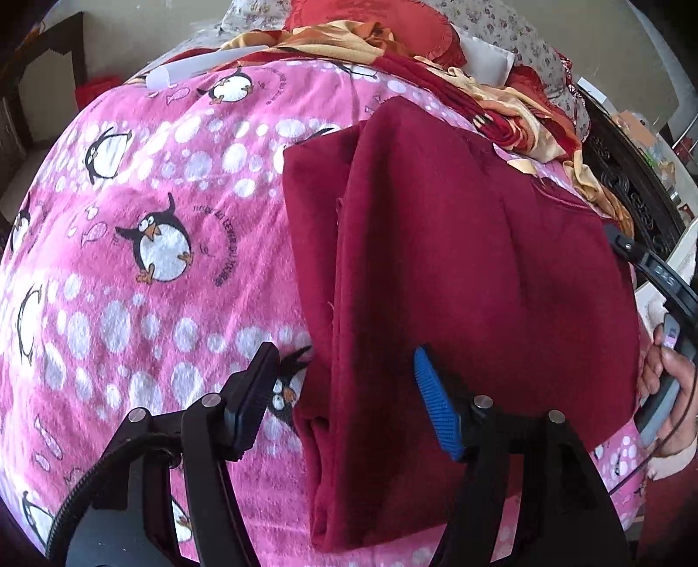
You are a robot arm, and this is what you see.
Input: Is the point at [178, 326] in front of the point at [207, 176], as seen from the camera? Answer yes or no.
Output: Yes
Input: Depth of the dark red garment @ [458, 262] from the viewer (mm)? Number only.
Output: 120
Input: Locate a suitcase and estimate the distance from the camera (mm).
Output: Not in the image
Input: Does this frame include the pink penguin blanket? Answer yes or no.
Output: Yes
